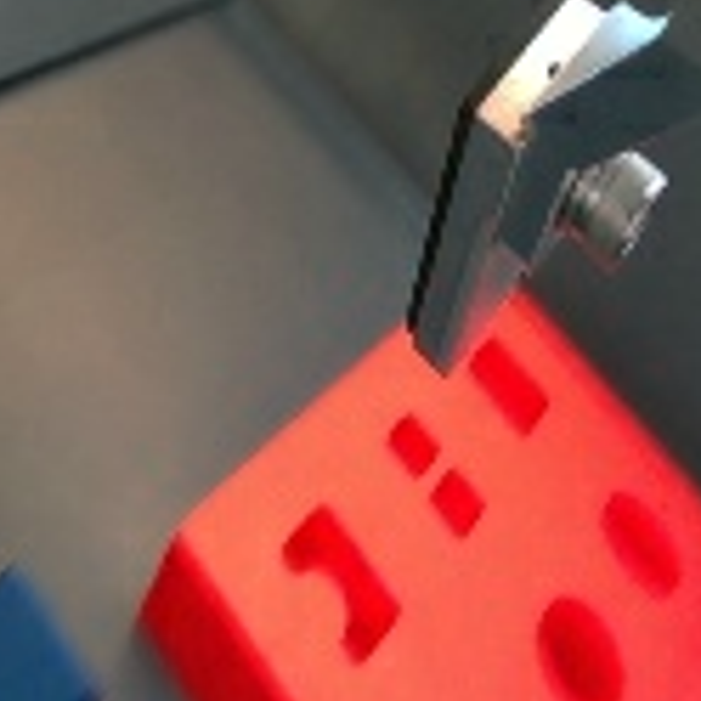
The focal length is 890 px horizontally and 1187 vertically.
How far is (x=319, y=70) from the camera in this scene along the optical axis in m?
0.57

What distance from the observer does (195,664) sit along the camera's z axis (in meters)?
0.33

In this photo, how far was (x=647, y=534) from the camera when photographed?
43.4 centimetres

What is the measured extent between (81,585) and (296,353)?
15.3 centimetres

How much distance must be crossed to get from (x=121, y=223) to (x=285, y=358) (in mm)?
98

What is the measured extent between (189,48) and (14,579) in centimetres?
37.6

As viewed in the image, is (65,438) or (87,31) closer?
(65,438)

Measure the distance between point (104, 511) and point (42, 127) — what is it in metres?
0.18

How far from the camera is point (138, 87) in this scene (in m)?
0.50

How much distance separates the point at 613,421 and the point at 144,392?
226 mm

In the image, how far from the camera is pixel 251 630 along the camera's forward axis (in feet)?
1.00

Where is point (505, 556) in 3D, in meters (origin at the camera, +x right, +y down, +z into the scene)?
(0.061, 0.062, 0.376)

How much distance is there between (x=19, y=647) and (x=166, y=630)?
0.416 feet

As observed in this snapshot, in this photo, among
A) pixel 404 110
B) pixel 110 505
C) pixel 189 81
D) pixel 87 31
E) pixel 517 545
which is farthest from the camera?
pixel 404 110

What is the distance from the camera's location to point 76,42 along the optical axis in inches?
18.97

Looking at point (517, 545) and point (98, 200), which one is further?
point (98, 200)

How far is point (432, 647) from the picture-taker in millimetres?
337

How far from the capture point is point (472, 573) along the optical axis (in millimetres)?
364

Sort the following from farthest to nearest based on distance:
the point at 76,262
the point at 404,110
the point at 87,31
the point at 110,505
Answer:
the point at 404,110 > the point at 87,31 > the point at 76,262 > the point at 110,505

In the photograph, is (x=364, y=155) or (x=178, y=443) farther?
(x=364, y=155)

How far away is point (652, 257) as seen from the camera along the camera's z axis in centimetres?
51.8

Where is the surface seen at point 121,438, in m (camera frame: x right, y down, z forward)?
(-0.100, 0.029, 0.377)

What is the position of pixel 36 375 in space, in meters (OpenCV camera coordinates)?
(-0.137, 0.009, 0.371)
